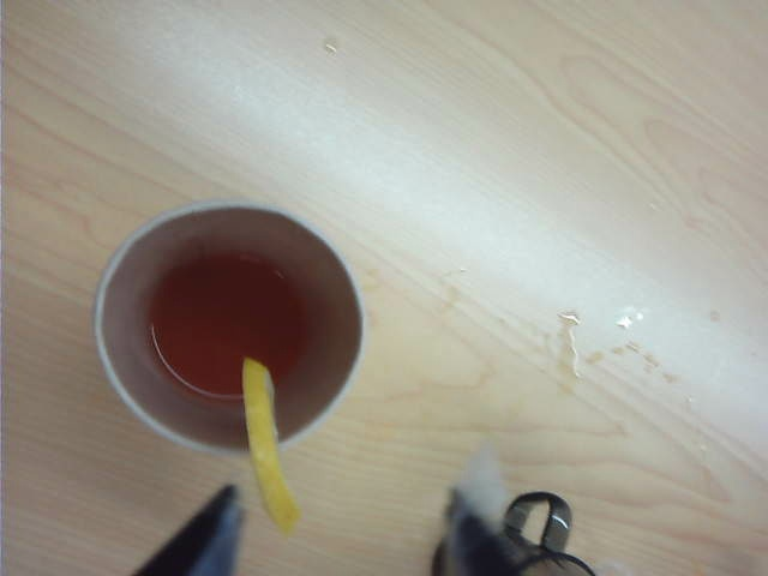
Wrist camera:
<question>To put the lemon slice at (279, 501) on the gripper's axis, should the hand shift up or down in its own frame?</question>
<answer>It's down.</answer>
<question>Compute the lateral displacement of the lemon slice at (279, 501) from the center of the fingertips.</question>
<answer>2.1 centimetres to the left or so.</answer>
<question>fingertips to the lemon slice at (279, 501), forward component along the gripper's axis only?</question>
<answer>Around 3.2 centimetres forward.</answer>
